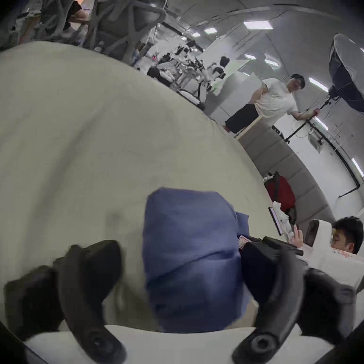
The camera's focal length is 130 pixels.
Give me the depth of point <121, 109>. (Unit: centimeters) About 24.5 centimeters
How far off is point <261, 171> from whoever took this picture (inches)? About 38.9 inches
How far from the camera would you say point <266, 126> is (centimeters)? About 101.2 centimeters
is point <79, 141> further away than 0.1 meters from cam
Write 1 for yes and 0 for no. 1
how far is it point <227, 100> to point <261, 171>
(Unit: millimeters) About 2435 millimeters
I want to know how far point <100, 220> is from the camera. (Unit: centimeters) About 11.1 centimeters
